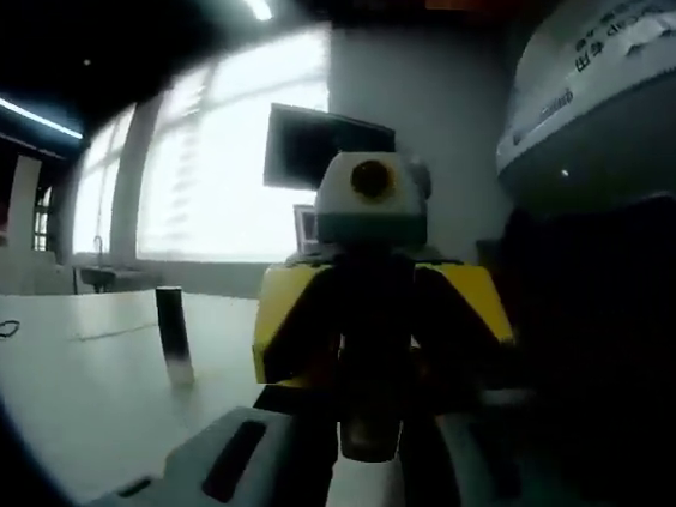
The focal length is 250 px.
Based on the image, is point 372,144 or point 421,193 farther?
point 372,144

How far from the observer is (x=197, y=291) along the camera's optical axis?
1.522 meters

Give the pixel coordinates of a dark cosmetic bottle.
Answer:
[372,369]

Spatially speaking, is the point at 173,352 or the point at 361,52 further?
the point at 361,52

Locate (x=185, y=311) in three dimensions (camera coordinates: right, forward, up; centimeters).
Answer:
(-47.2, 66.8, -18.2)

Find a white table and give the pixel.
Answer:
(74, 381)

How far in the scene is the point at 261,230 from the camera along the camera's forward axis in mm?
1422

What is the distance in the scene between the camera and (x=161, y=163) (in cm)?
169.8

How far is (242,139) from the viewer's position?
149.9 centimetres

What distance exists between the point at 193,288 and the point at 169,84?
2.174 m

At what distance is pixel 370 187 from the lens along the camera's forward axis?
6.52 inches

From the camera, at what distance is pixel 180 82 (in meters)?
1.757

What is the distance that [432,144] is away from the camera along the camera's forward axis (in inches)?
45.77

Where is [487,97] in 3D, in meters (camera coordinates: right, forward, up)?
(0.849, 1.073, 0.892)

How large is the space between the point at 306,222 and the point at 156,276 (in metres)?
1.487

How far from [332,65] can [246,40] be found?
110.9 cm

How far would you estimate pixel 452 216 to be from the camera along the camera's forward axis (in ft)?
3.699

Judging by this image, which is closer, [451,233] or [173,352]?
[173,352]

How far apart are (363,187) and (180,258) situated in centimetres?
182.3
